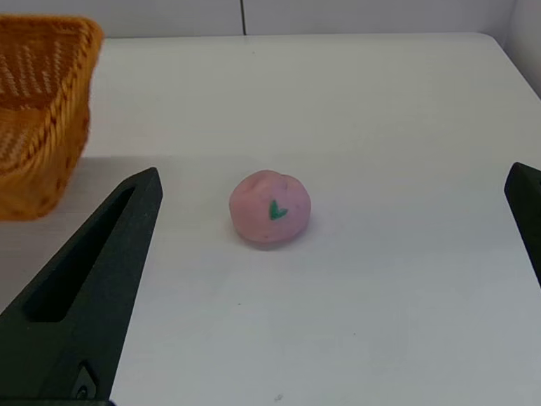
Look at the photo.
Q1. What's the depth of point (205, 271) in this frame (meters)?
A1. 0.334 m, roughly.

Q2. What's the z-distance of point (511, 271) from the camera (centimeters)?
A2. 31.4 cm or so.

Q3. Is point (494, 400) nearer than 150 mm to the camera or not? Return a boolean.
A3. false

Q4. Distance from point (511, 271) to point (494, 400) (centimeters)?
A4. roughly 10.2 cm

